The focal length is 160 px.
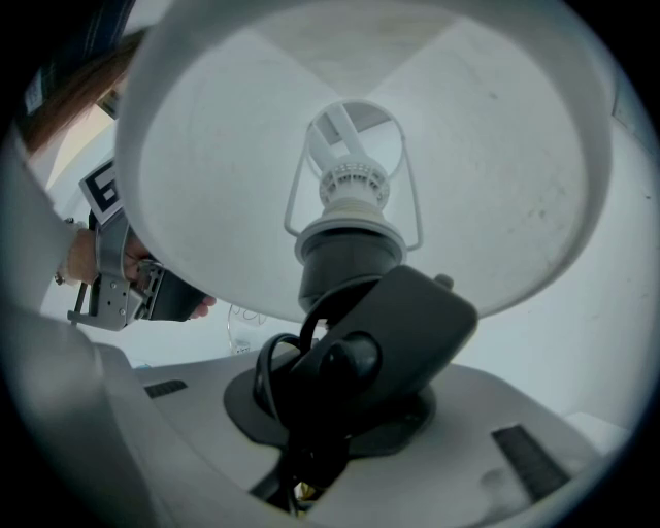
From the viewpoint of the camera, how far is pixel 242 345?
58.2cm

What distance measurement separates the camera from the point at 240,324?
627 mm

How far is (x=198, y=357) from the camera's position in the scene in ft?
1.476
